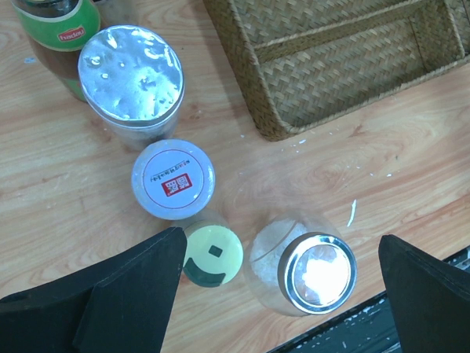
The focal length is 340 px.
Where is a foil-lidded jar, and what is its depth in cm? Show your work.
Pixel: (131, 74)
Endpoints: (99, 116), (172, 49)
Apparent size = √((172 - 99)² + (116 - 49)²) = 99 px
Actual size ≈ 5.7 cm
Distance from the camera = focal length × actual size / apparent size = 340 × 5.7 / 99 = 19.6 cm
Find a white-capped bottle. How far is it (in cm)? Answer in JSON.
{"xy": [173, 178], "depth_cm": 25.3}
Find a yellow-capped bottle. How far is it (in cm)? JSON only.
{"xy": [213, 254], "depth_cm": 25.3}
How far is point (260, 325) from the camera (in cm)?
37.8
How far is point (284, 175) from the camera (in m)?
0.39
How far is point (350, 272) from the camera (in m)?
0.29
